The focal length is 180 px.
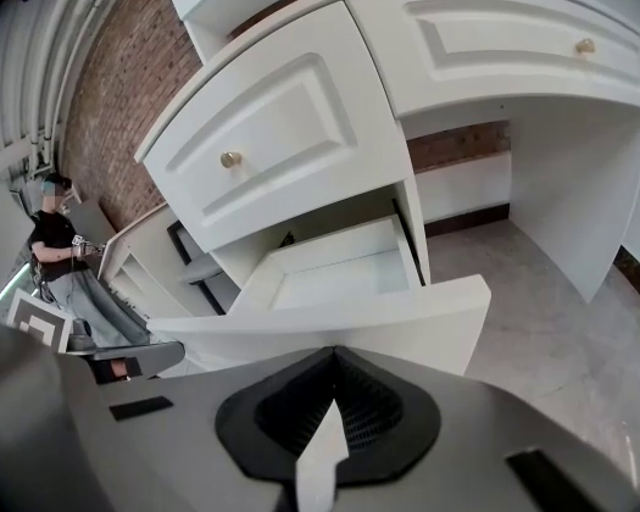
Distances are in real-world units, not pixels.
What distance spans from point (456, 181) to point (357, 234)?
66.9 centimetres

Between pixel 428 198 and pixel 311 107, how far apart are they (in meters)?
0.772

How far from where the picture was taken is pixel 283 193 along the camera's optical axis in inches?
9.32

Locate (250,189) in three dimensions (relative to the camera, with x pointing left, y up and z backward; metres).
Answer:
(0.099, 0.093, -0.247)

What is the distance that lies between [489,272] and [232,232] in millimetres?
844

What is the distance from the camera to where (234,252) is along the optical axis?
1.335ft

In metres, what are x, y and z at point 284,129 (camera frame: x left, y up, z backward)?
(0.043, 0.145, -0.188)

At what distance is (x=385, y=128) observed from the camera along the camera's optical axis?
16.5 centimetres

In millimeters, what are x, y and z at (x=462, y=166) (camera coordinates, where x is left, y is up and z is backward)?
(-613, 396, -623)

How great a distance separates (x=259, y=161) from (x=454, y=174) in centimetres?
83.0

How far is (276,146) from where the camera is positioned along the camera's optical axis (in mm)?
202

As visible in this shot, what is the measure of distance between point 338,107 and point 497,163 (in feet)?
2.955

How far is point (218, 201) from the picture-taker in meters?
0.266

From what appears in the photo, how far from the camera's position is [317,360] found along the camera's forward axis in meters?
0.090

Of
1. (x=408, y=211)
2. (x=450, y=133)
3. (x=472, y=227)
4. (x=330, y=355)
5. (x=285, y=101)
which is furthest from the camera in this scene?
(x=472, y=227)

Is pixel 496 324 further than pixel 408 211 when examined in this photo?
Yes

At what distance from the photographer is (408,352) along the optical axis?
0.103 m

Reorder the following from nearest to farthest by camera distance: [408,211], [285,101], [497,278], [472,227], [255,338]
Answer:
1. [255,338]
2. [285,101]
3. [408,211]
4. [497,278]
5. [472,227]

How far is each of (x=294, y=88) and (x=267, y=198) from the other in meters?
0.139

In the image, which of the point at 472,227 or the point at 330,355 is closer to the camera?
the point at 330,355

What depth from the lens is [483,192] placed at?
647 millimetres

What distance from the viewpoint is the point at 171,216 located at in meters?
0.764

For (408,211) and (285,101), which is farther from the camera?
(408,211)
